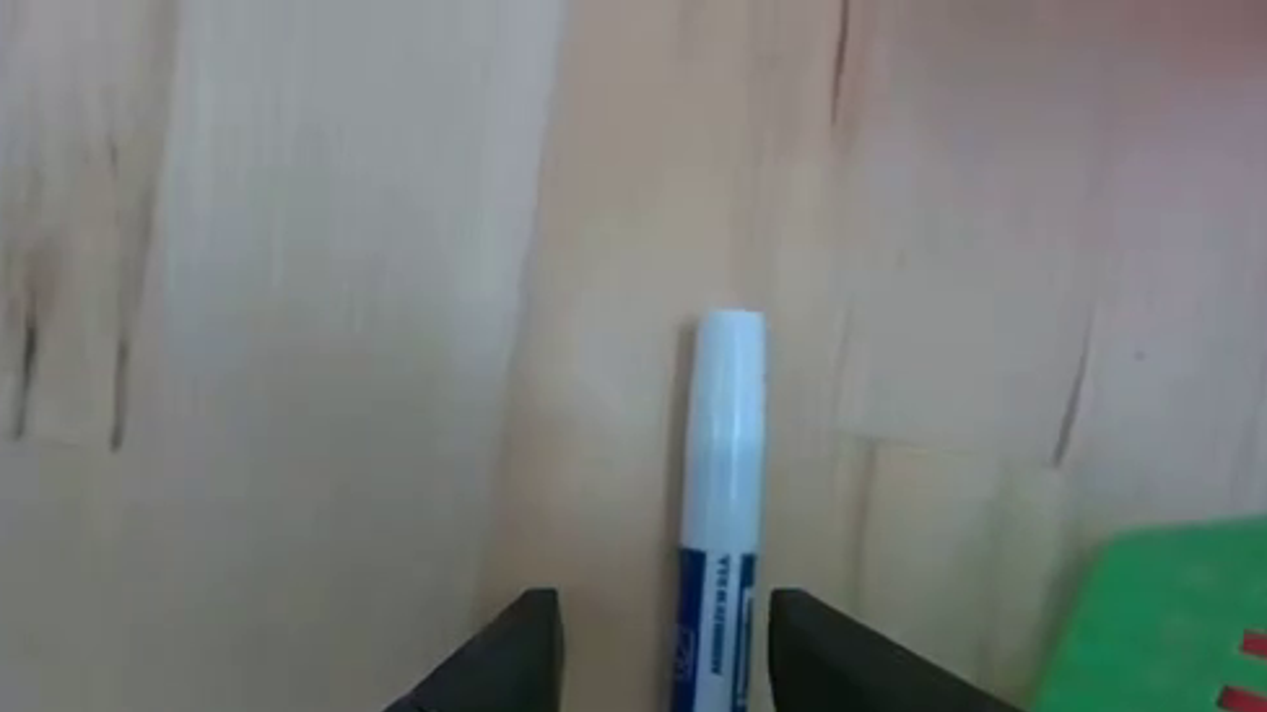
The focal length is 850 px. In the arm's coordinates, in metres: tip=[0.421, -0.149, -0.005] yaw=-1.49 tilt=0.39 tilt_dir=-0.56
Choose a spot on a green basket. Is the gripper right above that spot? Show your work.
Green basket: pixel (1229, 674)
Where the gripper would land: (647, 606)
Gap right in the picture ≈ 0.062 m
Gap up in the picture ≈ -0.005 m
Picture right, in the arm's axes = (cos(yaw), sin(yaw)) = (cos(-1.49), sin(-1.49)) = (0.081, -0.997)
Picture up, in the arm's axes = (-sin(yaw), cos(yaw)) = (0.997, 0.081)
Move = gap right · picture right + gap up · picture up = 0.062 · (0.081, -0.997) + (-0.005) · (0.997, 0.081) = (0.000, -0.062) m
Goal = tip + move = (0.421, -0.149) + (0.000, -0.062) = (0.421, -0.211) m
Length of the move = √(0.000² + (-0.062)²) = 0.062 m
Lined up (within 0.02 m)? 0.062 ≥ 0.02, so no
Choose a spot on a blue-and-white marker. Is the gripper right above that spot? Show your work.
Blue-and-white marker: pixel (725, 391)
Where the gripper would land: (647, 606)
Gap right in the picture ≈ 0.008 m
Gap up in the picture ≈ 0.029 m
Picture right, in the arm's axes = (cos(yaw), sin(yaw)) = (cos(-1.49), sin(-1.49)) = (0.081, -0.997)
Picture up, in the arm's axes = (-sin(yaw), cos(yaw)) = (0.997, 0.081)
Move = gap right · picture right + gap up · picture up = 0.008 · (0.081, -0.997) + 0.029 · (0.997, 0.081) = (0.030, -0.006) m
Goal = tip + move = (0.421, -0.149) + (0.030, -0.006) = (0.451, -0.155) m
Length of the move = √(0.030² + (-0.006)²) = 0.031 m
Lined up (within 0.02 m)? 0.031 ≥ 0.02, so no
